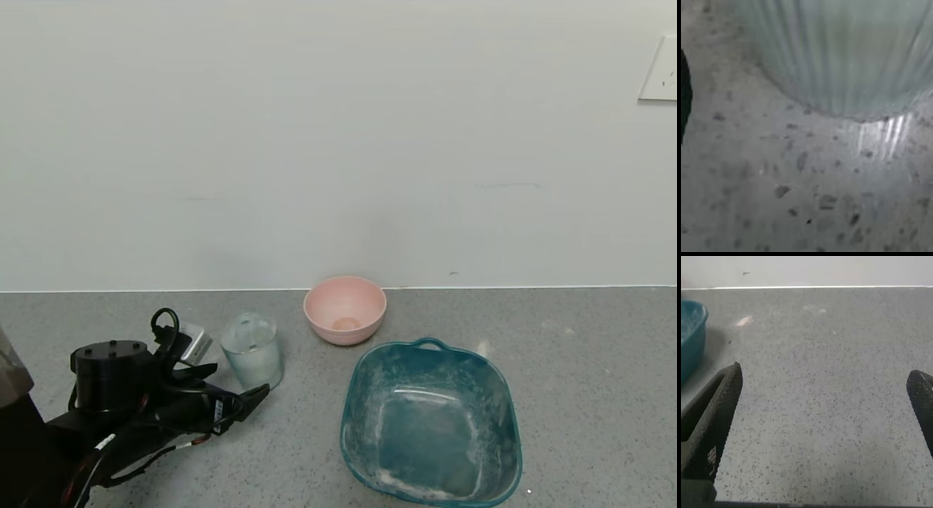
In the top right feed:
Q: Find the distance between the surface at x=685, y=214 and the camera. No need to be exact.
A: 16 centimeters
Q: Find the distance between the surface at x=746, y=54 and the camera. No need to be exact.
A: 18 centimeters
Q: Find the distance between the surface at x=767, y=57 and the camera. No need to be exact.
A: 15 centimeters
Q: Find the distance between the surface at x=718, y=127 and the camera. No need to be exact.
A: 17 centimeters
